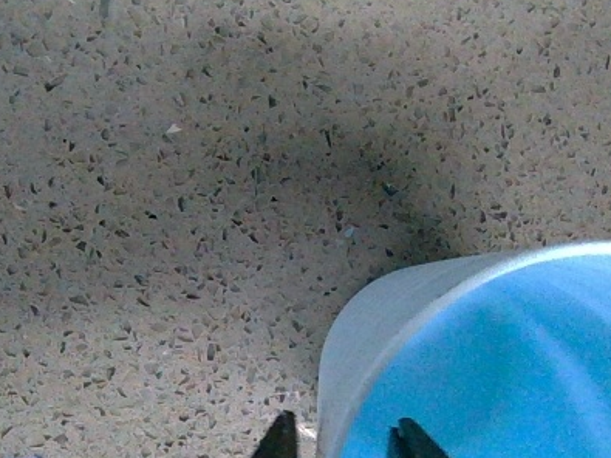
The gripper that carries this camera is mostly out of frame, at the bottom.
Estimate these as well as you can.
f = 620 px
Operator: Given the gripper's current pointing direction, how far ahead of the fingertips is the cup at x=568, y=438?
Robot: About 1.2 inches along the axis.
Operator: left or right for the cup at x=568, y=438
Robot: Right for the cup at x=568, y=438.
